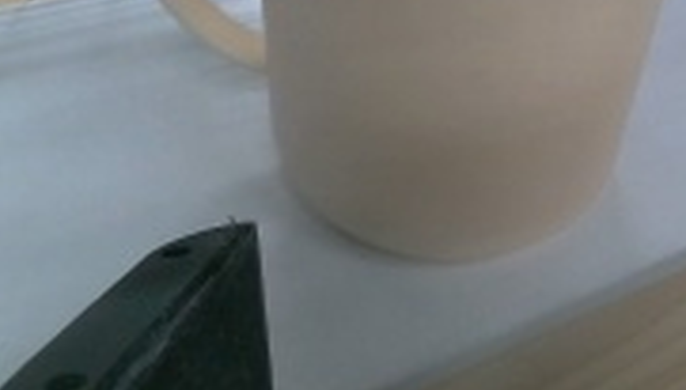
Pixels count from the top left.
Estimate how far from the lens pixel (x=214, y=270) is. Approximately 9.1 cm
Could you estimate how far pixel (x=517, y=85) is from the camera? Approximately 14.7 cm
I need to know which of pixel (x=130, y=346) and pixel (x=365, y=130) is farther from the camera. Pixel (x=365, y=130)
